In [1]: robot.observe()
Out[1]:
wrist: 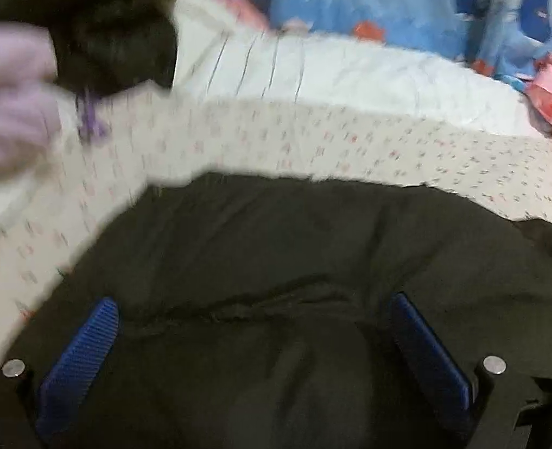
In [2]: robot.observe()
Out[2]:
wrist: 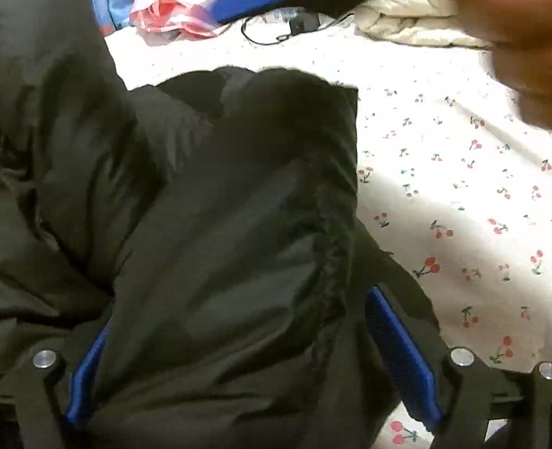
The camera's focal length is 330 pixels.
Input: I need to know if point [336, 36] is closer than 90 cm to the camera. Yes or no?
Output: Yes.
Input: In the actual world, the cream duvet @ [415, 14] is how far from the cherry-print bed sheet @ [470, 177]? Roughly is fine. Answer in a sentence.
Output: It comes to 32 cm.
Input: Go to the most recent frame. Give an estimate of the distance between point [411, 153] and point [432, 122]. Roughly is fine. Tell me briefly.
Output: Straight line: 6 cm.
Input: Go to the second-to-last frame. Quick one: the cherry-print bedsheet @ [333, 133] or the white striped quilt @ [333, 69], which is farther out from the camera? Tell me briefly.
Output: the white striped quilt
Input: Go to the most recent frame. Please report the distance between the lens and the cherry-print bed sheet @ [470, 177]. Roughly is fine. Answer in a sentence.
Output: It's 26 cm away.
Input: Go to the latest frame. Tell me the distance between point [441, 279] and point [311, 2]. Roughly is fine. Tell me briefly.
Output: approx 19 cm
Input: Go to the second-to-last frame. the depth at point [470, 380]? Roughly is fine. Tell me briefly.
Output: About 7 cm from the camera.
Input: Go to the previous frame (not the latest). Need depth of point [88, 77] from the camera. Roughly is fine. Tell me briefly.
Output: Estimated at 41 cm.
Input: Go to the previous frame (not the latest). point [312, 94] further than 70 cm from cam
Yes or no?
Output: No.
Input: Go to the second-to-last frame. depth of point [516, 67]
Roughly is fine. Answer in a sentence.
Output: It's roughly 71 cm from the lens.
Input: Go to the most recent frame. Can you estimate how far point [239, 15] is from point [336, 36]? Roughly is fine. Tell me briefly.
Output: 54 cm
